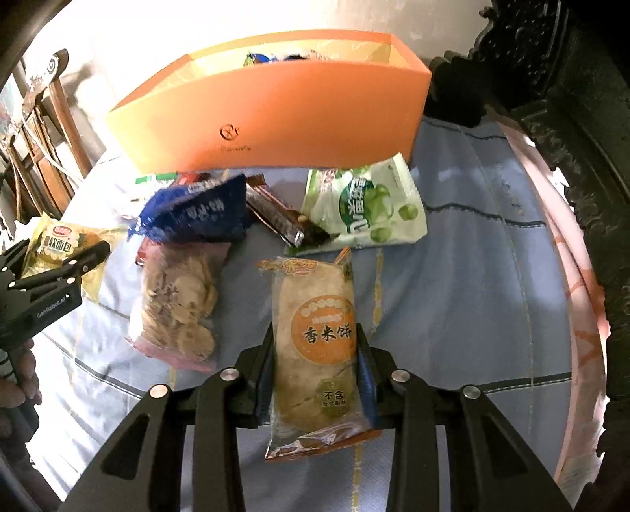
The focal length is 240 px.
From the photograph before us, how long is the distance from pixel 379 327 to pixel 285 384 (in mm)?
90

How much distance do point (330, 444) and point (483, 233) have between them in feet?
0.710

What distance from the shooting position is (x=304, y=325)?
101 millimetres

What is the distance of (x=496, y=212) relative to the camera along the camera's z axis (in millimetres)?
202

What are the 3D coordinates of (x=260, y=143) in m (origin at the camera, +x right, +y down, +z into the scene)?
(-0.054, -0.117, 0.205)

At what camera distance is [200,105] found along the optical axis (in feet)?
0.525

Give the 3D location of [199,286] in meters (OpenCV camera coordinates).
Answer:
(-0.083, 0.014, 0.157)

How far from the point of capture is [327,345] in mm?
97

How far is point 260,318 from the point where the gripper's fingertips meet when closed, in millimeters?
56

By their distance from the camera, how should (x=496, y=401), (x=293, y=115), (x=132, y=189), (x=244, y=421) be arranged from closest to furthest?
(x=244, y=421) → (x=496, y=401) → (x=293, y=115) → (x=132, y=189)

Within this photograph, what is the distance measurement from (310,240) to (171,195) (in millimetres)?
101

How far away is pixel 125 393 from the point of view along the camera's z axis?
0.142m

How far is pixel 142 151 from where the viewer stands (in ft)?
0.675

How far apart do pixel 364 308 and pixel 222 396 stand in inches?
4.80

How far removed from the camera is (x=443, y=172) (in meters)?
0.226

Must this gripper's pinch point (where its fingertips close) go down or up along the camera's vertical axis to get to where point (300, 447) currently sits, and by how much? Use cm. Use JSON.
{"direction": "down", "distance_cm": 3.9}

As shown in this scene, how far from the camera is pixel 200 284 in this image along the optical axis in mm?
158

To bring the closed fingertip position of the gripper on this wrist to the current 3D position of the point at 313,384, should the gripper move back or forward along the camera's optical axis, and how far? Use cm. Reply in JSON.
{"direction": "back", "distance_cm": 3.9}

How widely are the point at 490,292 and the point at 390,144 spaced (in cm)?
15.6

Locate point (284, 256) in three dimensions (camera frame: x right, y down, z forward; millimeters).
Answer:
(-24, -8, 188)

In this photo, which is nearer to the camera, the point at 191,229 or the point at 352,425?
the point at 352,425

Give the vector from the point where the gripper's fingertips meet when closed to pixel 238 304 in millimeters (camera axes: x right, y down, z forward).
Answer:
(-59, -9, 43)

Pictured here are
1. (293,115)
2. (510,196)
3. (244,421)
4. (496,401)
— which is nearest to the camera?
(244,421)

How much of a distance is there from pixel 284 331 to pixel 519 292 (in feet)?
0.689

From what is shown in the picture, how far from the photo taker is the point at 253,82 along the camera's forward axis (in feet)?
0.472

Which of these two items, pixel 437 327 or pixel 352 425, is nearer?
pixel 352 425
